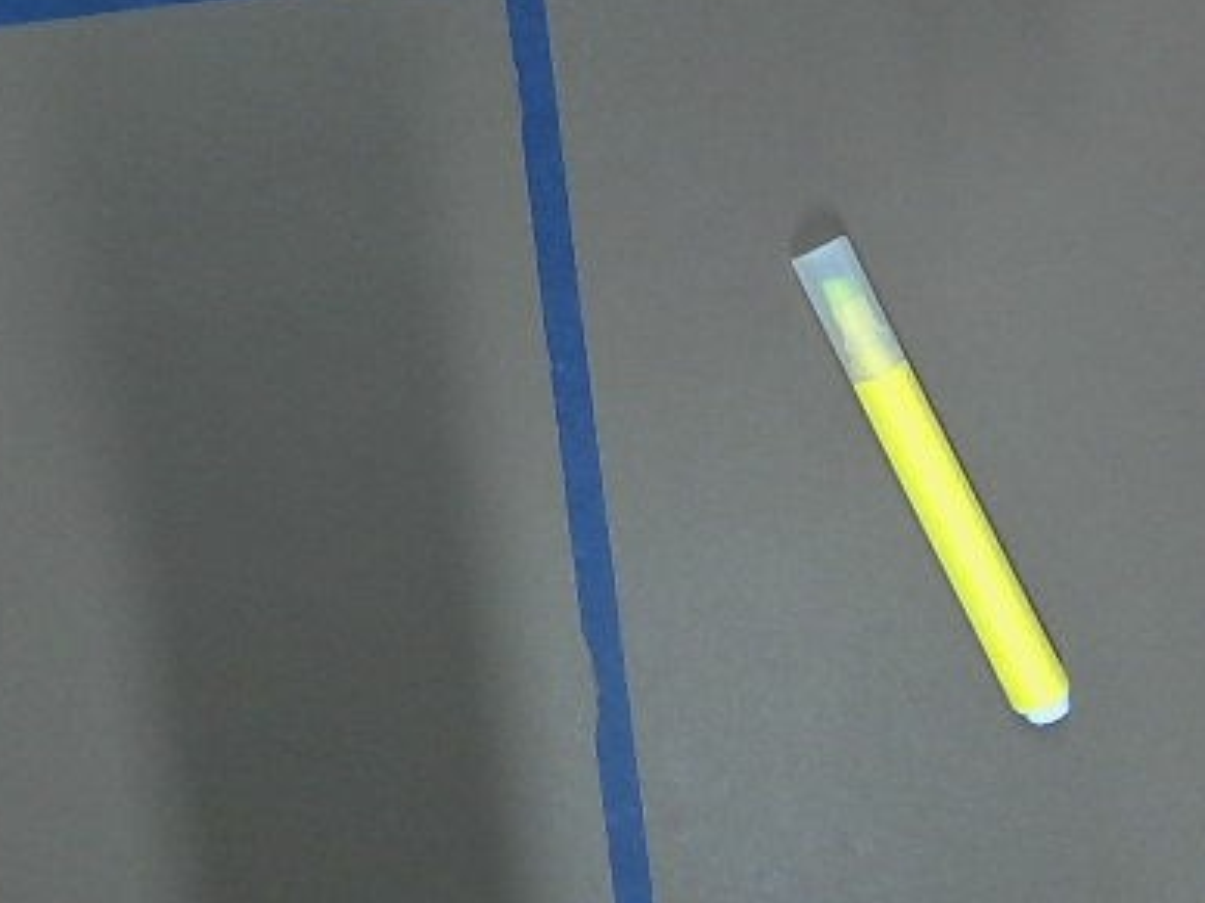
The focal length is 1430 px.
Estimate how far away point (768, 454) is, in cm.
37.4
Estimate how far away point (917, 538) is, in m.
0.375
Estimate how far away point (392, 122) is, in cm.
37.2
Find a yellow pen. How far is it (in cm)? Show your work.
Location: (939, 485)
Opposite edges: (815, 243), (1054, 720)
Apparent span = √((1054 − 815)² + (720 − 243)²) = 534 px
Physical span ≈ 13.6 cm
Distance = focal length × physical span / apparent span = 1430 × 13.6 / 534 = 36.4 cm
